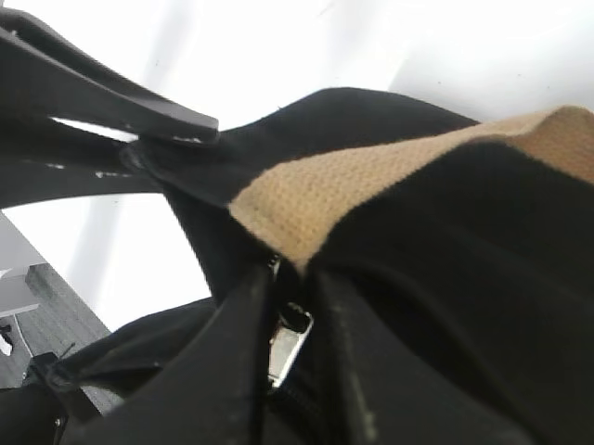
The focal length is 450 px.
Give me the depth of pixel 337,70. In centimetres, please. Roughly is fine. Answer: 29
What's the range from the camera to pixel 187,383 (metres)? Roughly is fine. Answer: 0.07
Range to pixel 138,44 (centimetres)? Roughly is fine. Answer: 38
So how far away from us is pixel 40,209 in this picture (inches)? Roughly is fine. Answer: 19
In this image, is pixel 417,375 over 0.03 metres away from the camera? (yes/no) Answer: Yes.
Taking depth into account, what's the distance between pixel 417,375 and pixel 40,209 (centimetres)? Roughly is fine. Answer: 51
